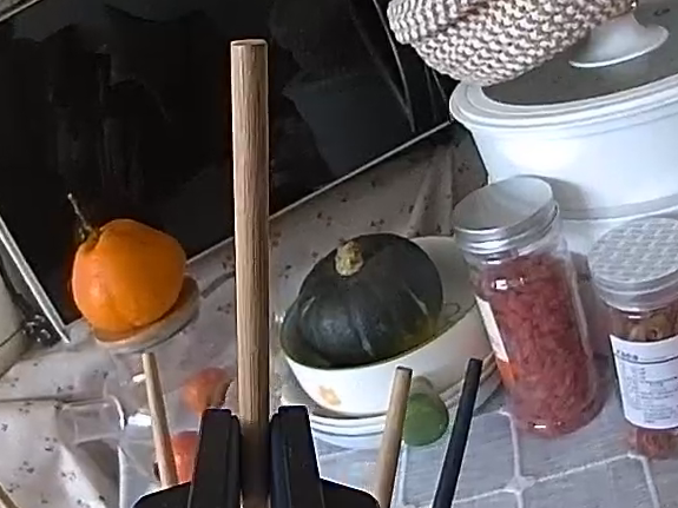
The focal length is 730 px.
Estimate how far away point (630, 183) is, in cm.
34.1
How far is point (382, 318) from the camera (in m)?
0.44
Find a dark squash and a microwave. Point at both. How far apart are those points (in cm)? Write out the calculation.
Dark squash: pixel (368, 301), depth ~ 45.0 cm
Microwave: pixel (79, 83), depth ~ 52.6 cm
Offset across the image ~ 25.6 cm
Depth offset = 52.6 - 45.0 = 7.6 cm
Straight-line distance = sqrt(offset across the image**2 + depth offset**2) = sqrt(25.6**2 + 7.6**2) = 26.7 cm
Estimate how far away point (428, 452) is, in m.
0.44
